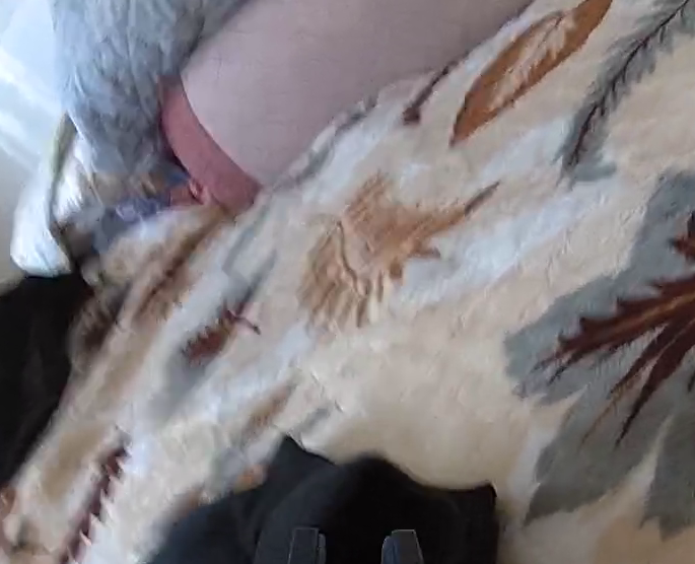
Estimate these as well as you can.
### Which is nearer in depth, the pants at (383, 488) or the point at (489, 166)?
The pants at (383, 488) is closest.

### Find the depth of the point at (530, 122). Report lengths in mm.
About 353 millimetres.

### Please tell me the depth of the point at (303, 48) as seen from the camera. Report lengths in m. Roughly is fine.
It's roughly 0.62 metres from the lens.

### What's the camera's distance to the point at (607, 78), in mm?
Roughly 320 millimetres from the viewpoint.

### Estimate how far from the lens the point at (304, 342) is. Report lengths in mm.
It's about 379 millimetres away.

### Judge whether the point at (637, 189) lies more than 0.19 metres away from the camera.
Yes.

